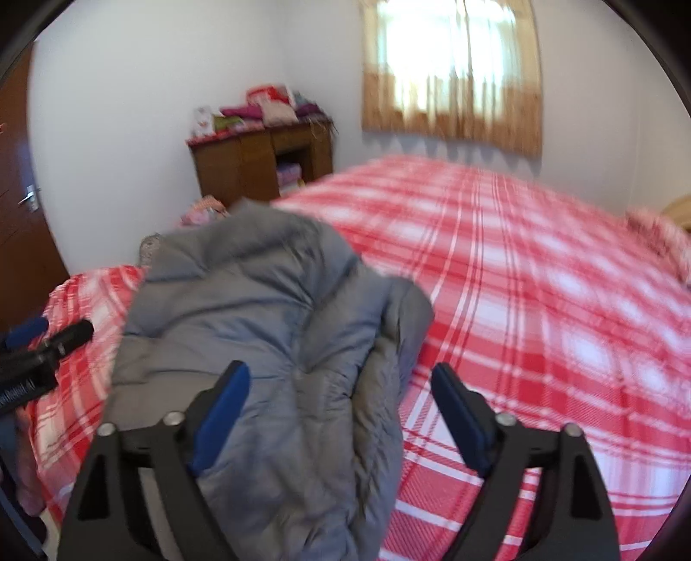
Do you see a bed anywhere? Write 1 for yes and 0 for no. 1
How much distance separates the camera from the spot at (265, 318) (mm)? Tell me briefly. Roughly 195 mm from the viewpoint.
